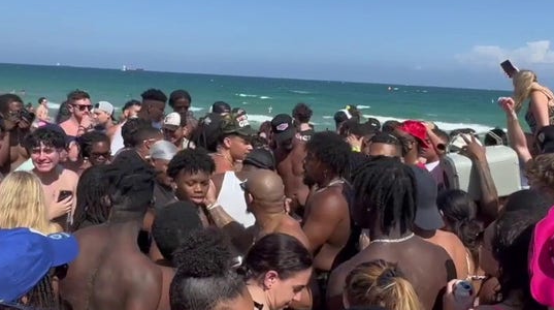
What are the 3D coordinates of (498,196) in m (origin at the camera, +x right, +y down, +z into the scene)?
(2.04, 0.38, 5.04)

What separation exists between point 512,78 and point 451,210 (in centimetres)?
183

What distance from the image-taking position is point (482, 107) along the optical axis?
67064mm

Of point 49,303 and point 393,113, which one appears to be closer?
point 49,303

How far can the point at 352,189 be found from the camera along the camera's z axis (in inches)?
151

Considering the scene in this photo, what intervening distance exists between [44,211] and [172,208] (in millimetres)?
769

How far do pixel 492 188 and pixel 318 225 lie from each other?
5.97ft

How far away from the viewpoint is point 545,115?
17.0ft

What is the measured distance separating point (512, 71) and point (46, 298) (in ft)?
15.1

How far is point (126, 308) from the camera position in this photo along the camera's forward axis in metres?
3.05

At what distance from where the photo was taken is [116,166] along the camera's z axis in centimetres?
365

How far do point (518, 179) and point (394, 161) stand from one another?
2368 millimetres

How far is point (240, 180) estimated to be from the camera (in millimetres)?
5147

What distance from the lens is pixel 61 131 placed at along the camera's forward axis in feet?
16.5

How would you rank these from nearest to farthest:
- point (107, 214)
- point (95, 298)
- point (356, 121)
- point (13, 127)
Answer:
1. point (95, 298)
2. point (107, 214)
3. point (13, 127)
4. point (356, 121)

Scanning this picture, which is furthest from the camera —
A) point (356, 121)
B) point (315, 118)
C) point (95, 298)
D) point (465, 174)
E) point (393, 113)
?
point (393, 113)

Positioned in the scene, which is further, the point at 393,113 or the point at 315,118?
the point at 393,113

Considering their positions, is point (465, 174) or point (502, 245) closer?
point (502, 245)

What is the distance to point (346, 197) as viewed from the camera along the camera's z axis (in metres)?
4.09

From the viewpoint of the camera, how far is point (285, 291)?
9.46ft

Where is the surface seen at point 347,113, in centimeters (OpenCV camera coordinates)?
(147, -87, 1144)

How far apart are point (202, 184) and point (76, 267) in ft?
4.70

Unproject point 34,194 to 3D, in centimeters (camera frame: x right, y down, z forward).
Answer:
(-145, 24, 330)
